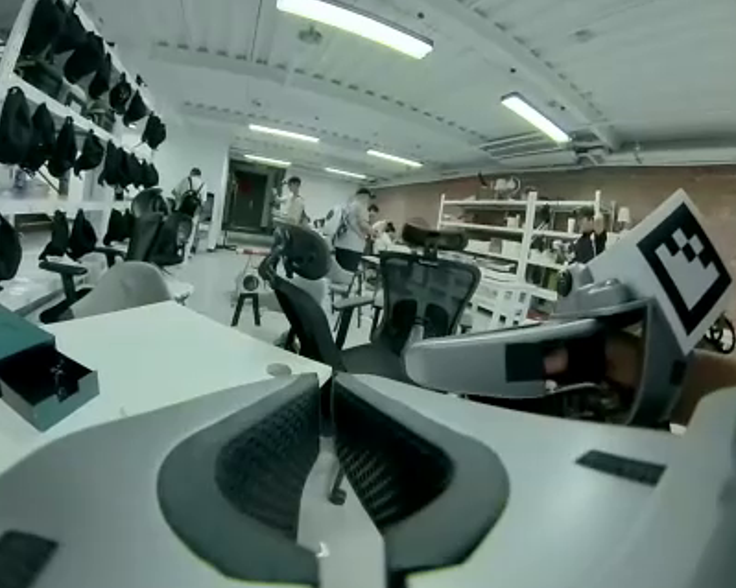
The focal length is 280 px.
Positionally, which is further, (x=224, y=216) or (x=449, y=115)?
(x=224, y=216)

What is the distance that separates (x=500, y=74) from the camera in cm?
231.5

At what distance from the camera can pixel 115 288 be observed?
984 mm

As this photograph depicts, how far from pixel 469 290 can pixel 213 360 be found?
4.066ft

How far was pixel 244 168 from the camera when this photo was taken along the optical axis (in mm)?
4032

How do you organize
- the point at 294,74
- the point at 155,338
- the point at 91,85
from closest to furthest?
the point at 155,338 → the point at 91,85 → the point at 294,74

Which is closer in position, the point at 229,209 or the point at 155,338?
the point at 155,338

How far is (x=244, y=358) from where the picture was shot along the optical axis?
0.630 metres

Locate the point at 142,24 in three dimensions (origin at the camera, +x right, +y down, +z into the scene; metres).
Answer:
(-2.251, -2.689, 1.444)

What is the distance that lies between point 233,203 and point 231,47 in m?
2.523

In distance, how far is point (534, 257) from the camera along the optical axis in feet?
12.917

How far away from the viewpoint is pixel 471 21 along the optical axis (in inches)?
59.23

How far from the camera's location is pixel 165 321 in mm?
677

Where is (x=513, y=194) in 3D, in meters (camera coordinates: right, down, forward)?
(2.408, -1.519, 4.178)

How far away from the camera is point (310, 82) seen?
2.828 metres

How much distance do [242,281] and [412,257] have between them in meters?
2.313

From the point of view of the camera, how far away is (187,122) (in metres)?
3.446

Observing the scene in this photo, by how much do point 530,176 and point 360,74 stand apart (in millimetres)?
3220

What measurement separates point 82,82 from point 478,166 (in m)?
5.290

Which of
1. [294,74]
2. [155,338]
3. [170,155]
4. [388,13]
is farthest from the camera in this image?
[170,155]

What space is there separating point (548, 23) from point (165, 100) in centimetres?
519.9

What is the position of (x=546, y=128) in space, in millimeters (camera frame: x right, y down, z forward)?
(2160, -1803, 2671)

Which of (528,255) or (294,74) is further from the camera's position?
(528,255)
